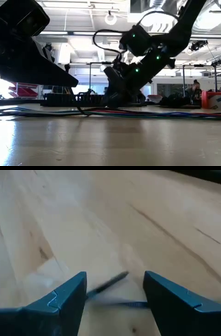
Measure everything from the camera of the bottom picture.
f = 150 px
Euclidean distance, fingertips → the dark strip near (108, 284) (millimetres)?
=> 10 millimetres
